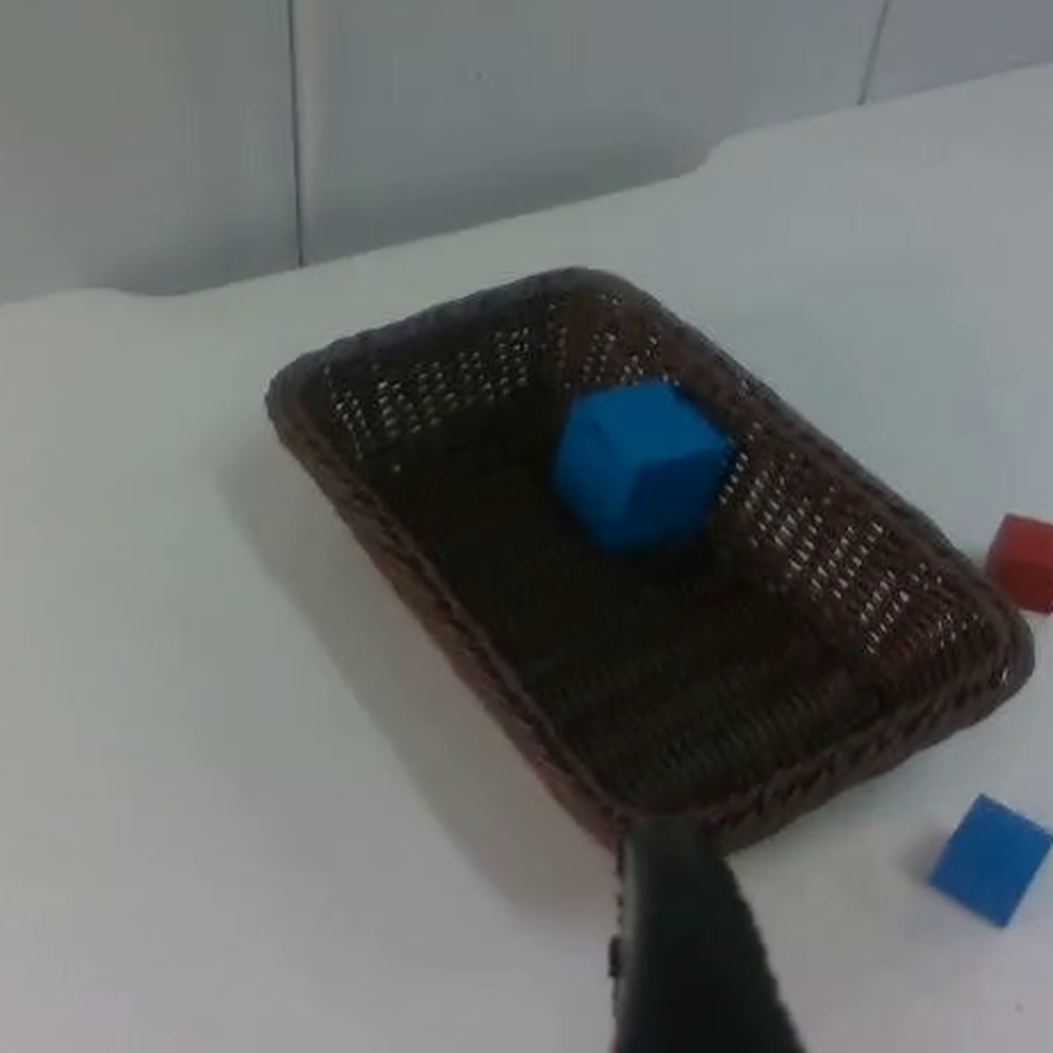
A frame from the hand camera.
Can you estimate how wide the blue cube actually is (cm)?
8

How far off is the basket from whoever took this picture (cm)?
54

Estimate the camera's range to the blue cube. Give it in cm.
57

